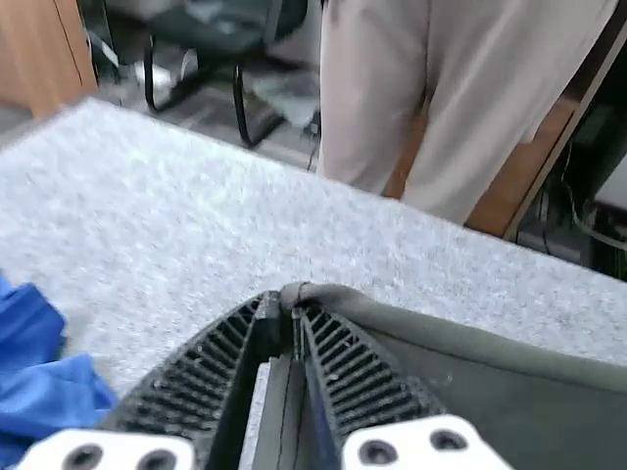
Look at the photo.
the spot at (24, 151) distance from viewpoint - 47.6cm
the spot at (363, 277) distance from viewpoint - 36.2cm
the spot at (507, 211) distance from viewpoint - 104.0cm
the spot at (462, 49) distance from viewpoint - 50.3cm
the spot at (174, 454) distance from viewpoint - 7.0cm
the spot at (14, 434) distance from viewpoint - 23.6cm
